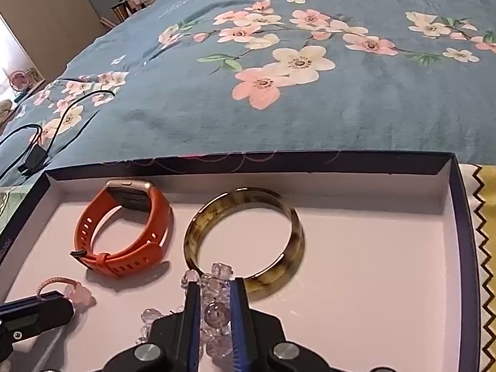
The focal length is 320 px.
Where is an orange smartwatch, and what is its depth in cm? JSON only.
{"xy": [152, 227], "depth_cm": 17.8}
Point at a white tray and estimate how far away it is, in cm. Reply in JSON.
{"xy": [392, 268], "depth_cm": 12.8}
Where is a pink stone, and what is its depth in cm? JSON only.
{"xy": [81, 295], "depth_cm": 18.2}
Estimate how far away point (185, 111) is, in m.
0.404
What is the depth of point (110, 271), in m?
0.178
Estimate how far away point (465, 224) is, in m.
0.098
